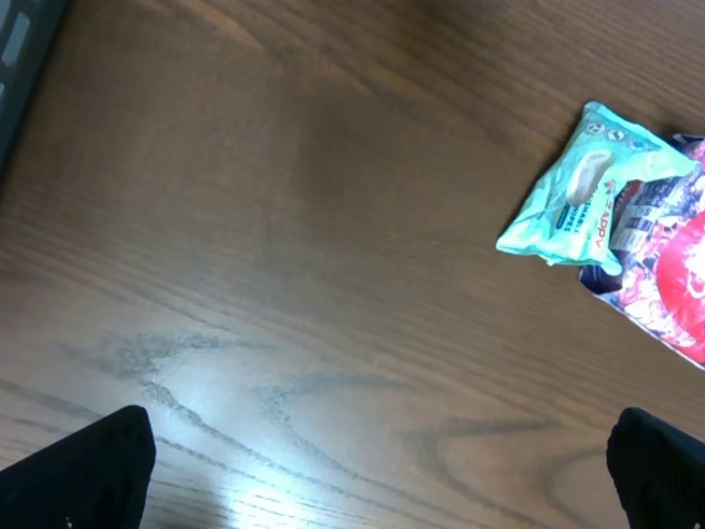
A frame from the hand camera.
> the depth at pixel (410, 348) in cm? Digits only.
33.3
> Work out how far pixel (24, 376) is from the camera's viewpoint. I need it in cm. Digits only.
30.4
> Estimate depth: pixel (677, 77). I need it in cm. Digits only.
35.2
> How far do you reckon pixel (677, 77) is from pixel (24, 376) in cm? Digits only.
50.5
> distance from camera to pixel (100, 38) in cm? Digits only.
30.5
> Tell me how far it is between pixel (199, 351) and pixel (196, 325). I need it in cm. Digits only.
1.7
